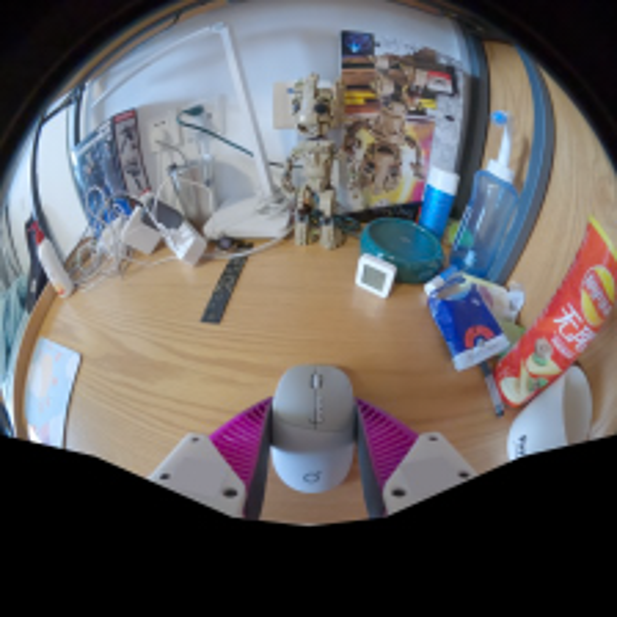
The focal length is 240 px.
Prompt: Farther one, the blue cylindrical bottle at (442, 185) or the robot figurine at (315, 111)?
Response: the blue cylindrical bottle

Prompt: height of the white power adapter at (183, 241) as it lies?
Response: about 0.048 metres

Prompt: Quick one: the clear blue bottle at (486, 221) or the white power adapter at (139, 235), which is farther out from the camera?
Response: the white power adapter

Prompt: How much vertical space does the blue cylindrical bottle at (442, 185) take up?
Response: about 0.125 metres

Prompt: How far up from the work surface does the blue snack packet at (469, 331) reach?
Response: about 0.030 metres

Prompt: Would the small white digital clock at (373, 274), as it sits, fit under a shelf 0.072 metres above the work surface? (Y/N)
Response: Y

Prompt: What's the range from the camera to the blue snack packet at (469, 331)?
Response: about 0.215 metres

